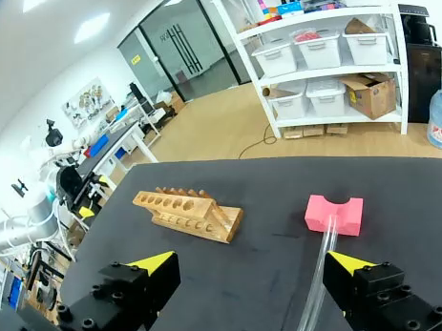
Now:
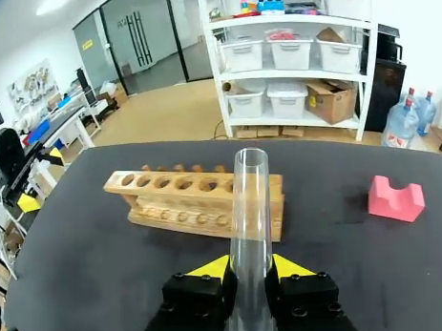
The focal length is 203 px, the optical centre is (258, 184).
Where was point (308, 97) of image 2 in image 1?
[347, 93]
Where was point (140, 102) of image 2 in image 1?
[197, 107]
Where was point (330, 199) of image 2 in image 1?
[279, 214]
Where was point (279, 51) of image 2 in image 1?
[307, 52]
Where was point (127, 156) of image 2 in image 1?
[160, 174]
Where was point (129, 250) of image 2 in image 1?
[150, 241]
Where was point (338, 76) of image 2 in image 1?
[371, 69]
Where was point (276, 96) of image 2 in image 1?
[314, 96]
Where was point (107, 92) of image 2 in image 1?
[163, 100]
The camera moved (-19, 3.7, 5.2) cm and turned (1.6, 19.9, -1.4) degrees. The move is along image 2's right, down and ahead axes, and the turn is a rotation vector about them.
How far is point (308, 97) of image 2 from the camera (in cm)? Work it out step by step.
Match in image 1: (347, 93)
Lens distortion: too large to triangulate
Depth ≈ 149.4 cm
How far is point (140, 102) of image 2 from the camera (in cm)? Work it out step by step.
Match in image 1: (197, 107)
Lens distortion: too large to triangulate
Depth ≈ 279.1 cm
